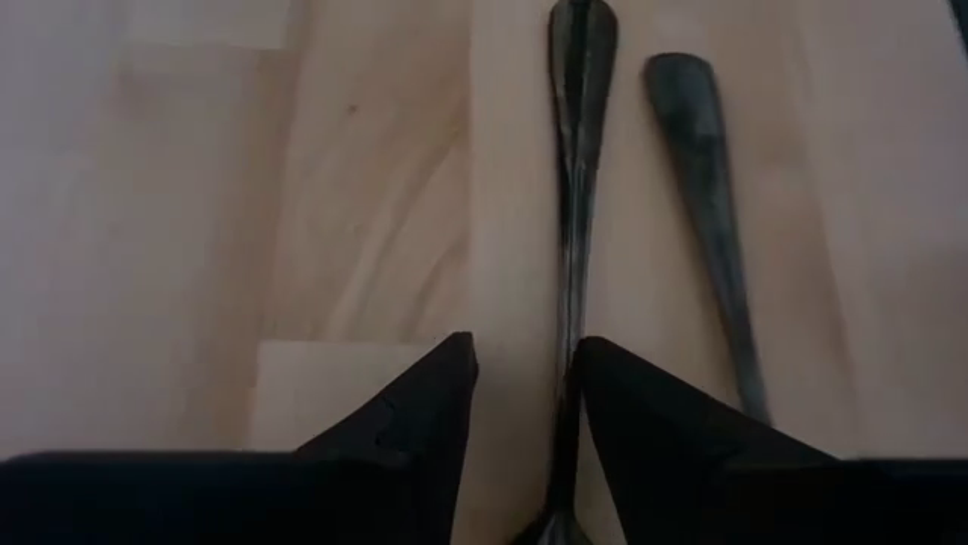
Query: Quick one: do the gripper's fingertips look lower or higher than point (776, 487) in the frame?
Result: higher
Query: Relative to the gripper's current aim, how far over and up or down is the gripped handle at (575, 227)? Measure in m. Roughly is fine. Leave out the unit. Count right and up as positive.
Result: +0.01, +0.03
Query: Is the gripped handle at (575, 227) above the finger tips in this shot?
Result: yes
